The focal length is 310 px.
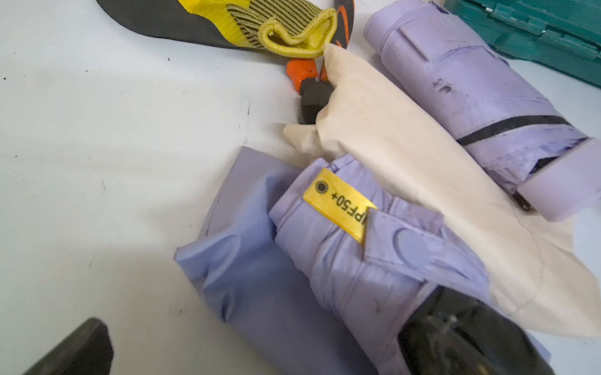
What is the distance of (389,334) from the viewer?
0.346 ft

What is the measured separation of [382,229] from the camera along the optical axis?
112mm

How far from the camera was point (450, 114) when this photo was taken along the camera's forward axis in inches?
7.58

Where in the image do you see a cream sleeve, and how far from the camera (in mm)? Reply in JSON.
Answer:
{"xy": [424, 194], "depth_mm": 153}

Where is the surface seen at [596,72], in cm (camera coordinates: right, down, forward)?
(21.6, -8.1, 25.1)

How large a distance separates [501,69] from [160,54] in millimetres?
225

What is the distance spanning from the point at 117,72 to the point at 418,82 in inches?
7.91

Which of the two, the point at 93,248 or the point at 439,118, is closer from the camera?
the point at 93,248

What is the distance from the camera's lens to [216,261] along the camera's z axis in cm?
12.3

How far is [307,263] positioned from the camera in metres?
0.121

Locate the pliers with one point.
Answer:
(316, 62)

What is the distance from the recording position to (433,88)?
0.195 meters

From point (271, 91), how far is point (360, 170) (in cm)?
10.7

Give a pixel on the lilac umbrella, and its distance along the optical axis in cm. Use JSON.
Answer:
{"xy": [350, 266], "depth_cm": 11.1}

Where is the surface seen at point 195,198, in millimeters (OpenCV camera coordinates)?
(-58, 6, 167)

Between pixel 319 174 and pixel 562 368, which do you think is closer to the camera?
pixel 319 174

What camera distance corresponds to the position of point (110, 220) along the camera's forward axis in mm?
154

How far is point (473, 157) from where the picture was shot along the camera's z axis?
0.192m

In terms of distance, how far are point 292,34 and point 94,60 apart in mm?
142

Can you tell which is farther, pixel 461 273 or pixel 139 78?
pixel 139 78

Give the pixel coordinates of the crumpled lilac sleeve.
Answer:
(243, 291)
